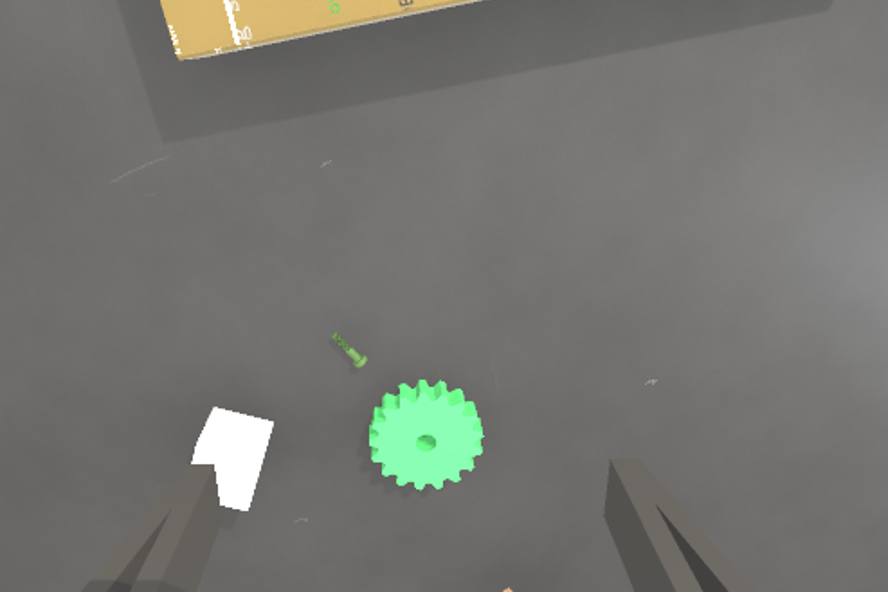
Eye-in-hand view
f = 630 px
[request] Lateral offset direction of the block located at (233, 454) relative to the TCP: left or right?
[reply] left
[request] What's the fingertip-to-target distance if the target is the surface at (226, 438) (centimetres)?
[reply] ~16.5 cm
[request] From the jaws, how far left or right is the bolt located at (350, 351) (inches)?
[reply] left 0.9 in
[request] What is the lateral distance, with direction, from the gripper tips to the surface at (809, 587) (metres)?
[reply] right 0.193 m
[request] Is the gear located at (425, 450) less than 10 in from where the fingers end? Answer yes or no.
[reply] yes
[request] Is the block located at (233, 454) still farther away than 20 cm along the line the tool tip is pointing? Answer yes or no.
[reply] no
